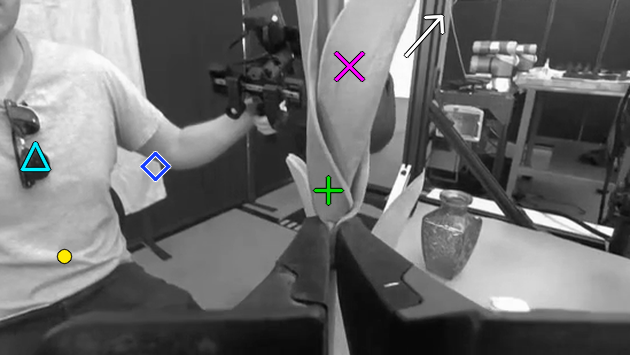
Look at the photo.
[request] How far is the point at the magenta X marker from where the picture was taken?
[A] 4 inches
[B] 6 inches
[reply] [A]
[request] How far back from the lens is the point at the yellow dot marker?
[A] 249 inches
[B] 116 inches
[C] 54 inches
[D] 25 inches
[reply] [D]
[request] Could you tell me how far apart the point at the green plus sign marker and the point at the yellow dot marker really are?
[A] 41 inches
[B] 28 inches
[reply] [B]
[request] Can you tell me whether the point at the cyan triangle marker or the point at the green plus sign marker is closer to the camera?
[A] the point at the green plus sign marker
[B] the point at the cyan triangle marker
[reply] [A]
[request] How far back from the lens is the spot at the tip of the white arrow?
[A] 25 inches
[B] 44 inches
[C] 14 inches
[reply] [A]
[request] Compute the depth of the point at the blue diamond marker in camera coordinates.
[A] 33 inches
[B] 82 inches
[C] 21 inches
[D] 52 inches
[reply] [B]
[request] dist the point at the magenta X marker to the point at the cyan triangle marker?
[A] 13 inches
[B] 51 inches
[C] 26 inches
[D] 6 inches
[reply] [C]
